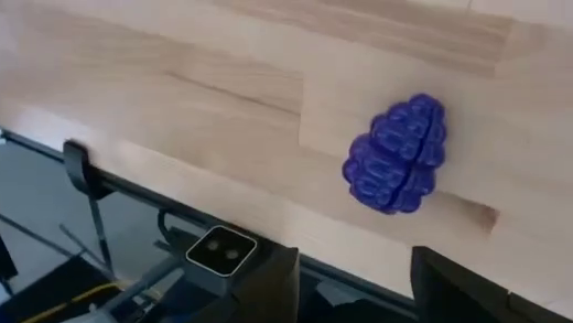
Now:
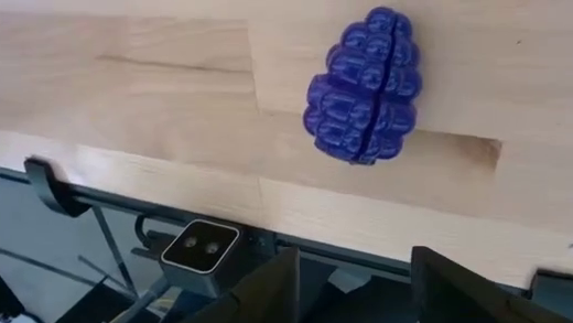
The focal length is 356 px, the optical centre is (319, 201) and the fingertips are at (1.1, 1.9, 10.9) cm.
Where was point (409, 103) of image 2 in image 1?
[433, 171]
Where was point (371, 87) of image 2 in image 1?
[406, 157]
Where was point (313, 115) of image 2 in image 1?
[352, 166]
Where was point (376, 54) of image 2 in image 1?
[414, 132]
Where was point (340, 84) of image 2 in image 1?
[380, 148]
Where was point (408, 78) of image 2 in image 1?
[436, 153]
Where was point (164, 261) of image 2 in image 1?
[189, 260]
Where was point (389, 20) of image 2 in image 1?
[428, 107]
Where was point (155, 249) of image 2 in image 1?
[175, 245]
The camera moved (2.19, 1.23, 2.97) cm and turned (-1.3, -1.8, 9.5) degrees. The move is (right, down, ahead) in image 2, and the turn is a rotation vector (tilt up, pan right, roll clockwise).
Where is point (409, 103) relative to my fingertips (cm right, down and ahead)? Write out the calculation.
In image 1: (433, 171)
Lens distortion: small
With the camera's turn undone = (433, 171) rotated by (1.3, 1.8, -9.5) degrees = (438, 143)
Shift in y = 143 - 103 = 40 px
Pixels from centre = 143 - 201 = -58 px
Depth = (focal length · move down - pixels from centre · move ahead) / shift = (356 · 1.23 - (-58) · 2.97) / 40 = (437.88 - (-172.26)) / 40 = 610.14 / 40 = 15.3 cm
Right of the camera = (x - centre x) · depth / focal length = (409 - 319) · 15.3 / 356 = 3.9 cm
Down from the camera = (y - centre y) · depth / focal length = (103 - 201) · 15.3 / 356 = -4.2 cm
From the fingertips = (right, down, depth) - fingertips = (3.9, -4.2, 15.3) - (1.1, 1.9, 10.9) = (2.8, -6.1, 4.4) cm
Between the fingers? no
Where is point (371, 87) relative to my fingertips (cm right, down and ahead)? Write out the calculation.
In image 1: (406, 157)
Lens distortion: small
With the camera's turn undone = (406, 157) rotated by (1.3, 1.8, -9.5) degrees = (409, 134)
Shift in y = 134 - 87 = 47 px
Pixels from centre = 134 - 201 = -67 px
Depth = (focal length · move down - pixels from centre · move ahead) / shift = (356 · 1.23 - (-67) · 2.97) / 47 = (437.88 - (-198.99)) / 47 = 636.87 / 47 = 13.6 cm
Right of the camera = (x - centre x) · depth / focal length = (371 - 319) · 13.6 / 356 = 2.0 cm
Down from the camera = (y - centre y) · depth / focal length = (87 - 201) · 13.6 / 356 = -4.4 cm
From the fingertips = (right, down, depth) - fingertips = (2.0, -4.4, 13.6) - (1.1, 1.9, 10.9) = (0.9, -6.3, 2.7) cm
Between the fingers? no
